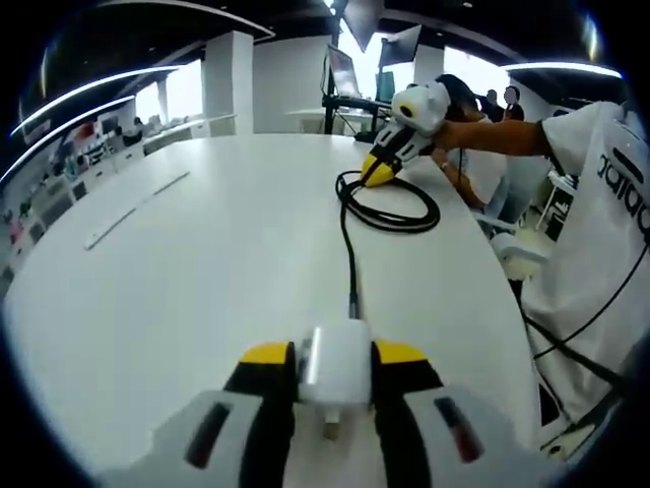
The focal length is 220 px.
**What is the depth value of the spot at column 248, row 84?
[a] 2 feet
[b] 3 feet
[c] 11 feet
[d] 6 feet**
c

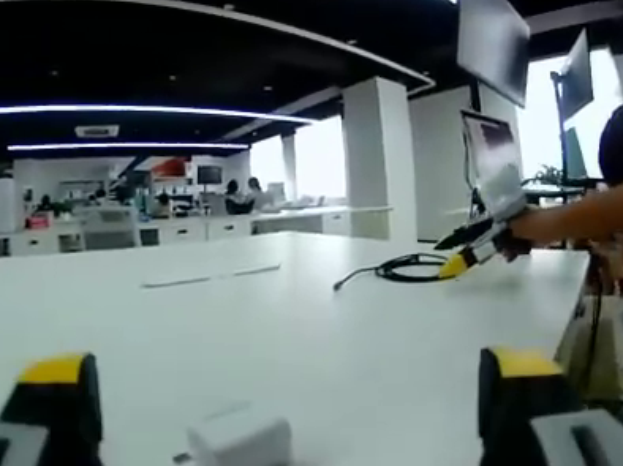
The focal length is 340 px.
**What is the depth value of the spot at column 89, row 128?
[a] 32 feet
[b] 4 feet
[c] 16 feet
[d] 8 feet**
c

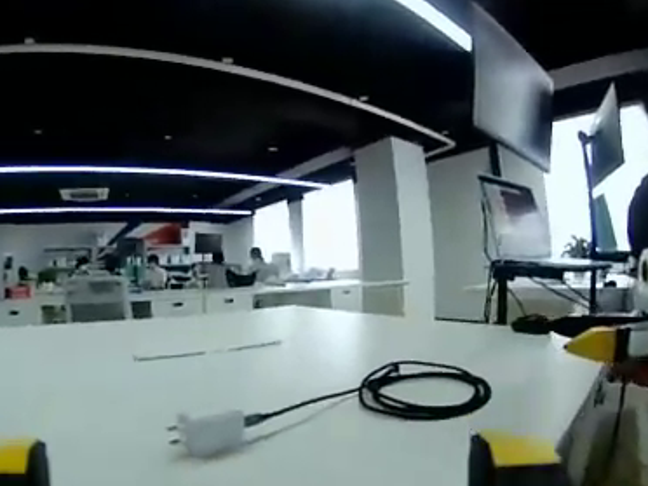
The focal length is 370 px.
**What is the depth value of the spot at column 209, row 138?
[a] 15 feet
[b] 26 feet**
a

